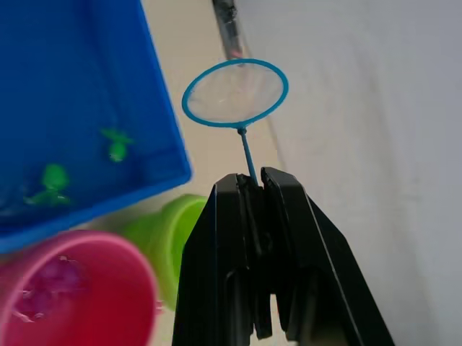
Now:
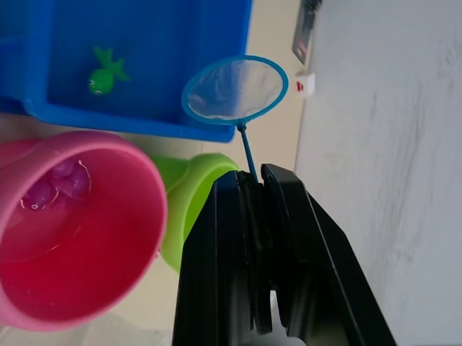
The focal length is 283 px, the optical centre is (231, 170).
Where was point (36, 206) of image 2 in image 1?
[41, 314]
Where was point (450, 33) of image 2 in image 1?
out of view
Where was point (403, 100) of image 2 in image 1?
[347, 61]
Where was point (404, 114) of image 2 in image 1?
[354, 73]
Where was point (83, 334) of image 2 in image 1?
out of view
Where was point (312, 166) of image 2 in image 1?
[293, 155]
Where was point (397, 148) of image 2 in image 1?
[362, 106]
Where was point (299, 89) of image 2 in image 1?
hidden
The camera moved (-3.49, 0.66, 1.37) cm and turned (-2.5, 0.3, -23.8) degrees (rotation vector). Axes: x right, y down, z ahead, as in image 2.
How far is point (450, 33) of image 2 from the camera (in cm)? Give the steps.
Same point in image 1: out of view, so can't triangulate
Estimated depth ≈ 53.7 cm
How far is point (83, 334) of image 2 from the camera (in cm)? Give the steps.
Same point in image 1: out of view, so can't triangulate
Estimated depth ≈ 22.9 cm
